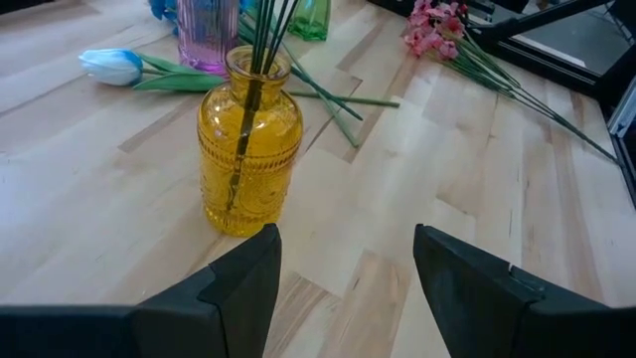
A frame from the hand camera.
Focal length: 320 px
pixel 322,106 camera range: 367 millimetres
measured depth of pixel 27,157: 242 millimetres
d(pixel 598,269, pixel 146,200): 407 millimetres
